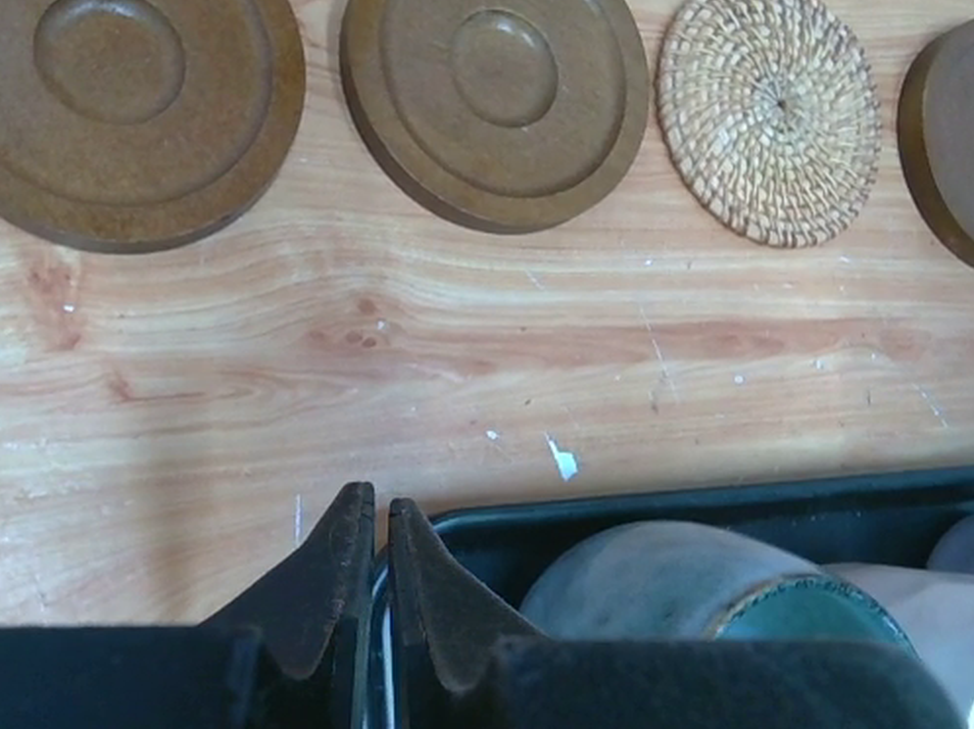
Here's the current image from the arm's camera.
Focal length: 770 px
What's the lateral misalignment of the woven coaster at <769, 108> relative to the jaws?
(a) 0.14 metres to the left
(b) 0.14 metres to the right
(b)
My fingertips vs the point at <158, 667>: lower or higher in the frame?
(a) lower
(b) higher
(b)
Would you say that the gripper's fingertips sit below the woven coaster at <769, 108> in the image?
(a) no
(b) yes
(b)
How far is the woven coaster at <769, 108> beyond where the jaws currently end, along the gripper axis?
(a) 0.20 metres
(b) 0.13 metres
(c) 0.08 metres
(a)
